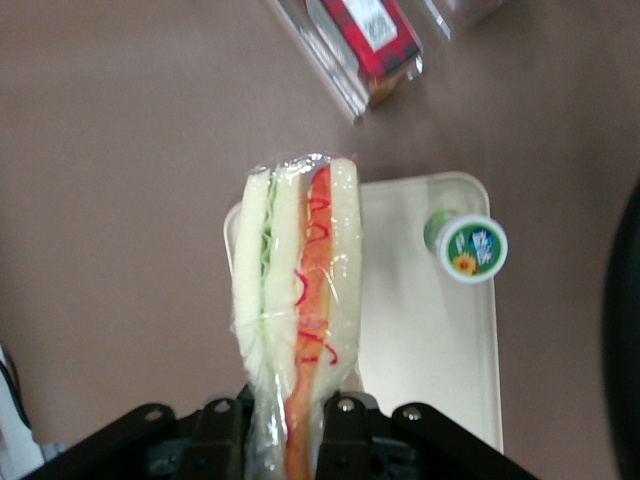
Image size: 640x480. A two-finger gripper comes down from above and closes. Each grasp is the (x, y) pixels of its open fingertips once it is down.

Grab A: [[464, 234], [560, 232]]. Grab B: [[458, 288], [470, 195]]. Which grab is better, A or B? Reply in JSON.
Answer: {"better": "B", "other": "finger_hits_object"}

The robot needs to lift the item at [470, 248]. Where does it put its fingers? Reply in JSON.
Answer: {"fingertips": [[437, 278], [488, 205]]}

